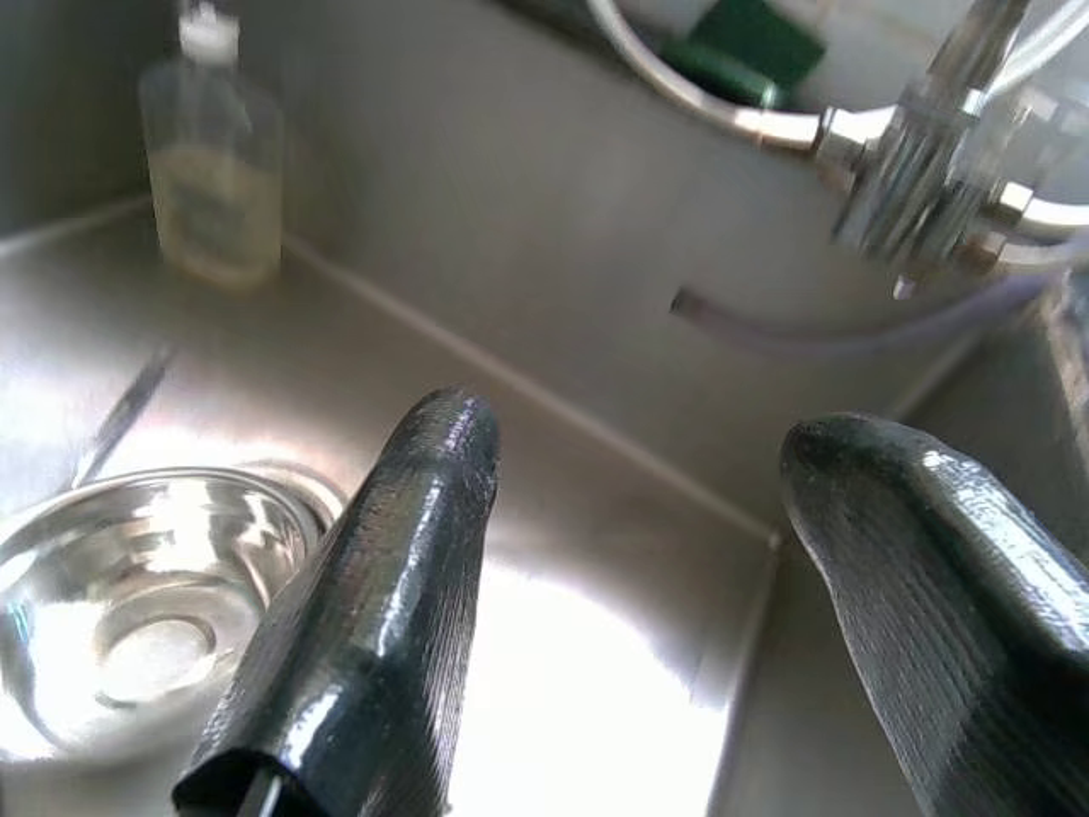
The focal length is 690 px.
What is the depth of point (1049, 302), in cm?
28.8
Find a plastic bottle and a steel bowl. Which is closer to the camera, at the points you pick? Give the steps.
Plastic bottle: pixel (213, 128), depth ~ 39.7 cm
Steel bowl: pixel (142, 579), depth ~ 32.0 cm
Comparison: 32.0 < 39.7
Closer to the camera: steel bowl
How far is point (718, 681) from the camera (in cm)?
36.6
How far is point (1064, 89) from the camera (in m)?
0.297
